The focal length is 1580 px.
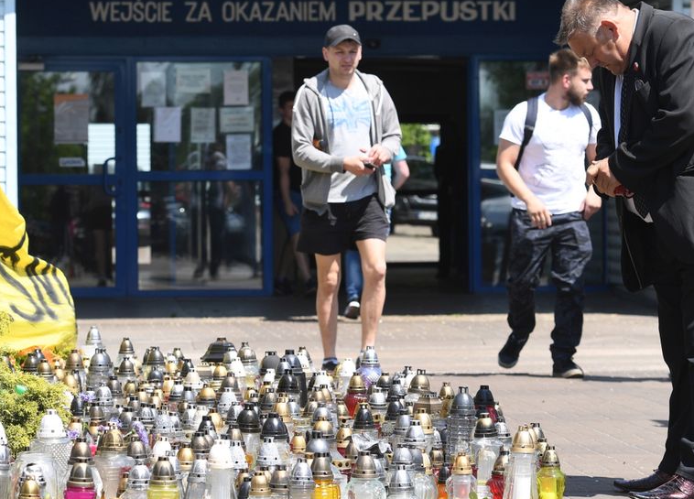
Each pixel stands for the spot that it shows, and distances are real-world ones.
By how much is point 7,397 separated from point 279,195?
1049 centimetres

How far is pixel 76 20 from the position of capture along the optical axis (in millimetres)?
16036

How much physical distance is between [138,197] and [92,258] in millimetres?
789

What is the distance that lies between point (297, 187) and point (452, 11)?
2.47 m

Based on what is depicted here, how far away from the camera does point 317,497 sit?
223 inches

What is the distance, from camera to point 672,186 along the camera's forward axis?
6.47m

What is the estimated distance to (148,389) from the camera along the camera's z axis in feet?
25.3

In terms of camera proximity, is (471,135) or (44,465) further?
(471,135)

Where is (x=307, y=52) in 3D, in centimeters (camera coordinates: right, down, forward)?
(-42, -205, 1649)

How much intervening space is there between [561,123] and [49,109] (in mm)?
7293

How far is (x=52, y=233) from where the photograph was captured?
52.8 ft

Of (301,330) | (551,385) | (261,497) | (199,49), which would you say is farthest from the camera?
(199,49)

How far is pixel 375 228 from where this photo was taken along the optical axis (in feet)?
31.7

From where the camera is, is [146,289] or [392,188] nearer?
[392,188]

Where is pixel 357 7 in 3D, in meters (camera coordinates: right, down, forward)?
(0.11, -2.54, 16.60)

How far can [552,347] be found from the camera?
1043 centimetres

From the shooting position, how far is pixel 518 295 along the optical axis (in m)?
10.3

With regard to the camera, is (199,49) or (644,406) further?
(199,49)

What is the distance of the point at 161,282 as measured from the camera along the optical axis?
16.5 metres

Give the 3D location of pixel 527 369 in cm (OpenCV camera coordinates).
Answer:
(126, 84, 1108)

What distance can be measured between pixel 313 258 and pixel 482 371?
270 inches

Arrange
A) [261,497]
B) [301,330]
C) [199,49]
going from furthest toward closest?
[199,49] > [301,330] > [261,497]

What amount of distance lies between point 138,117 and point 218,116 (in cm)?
83
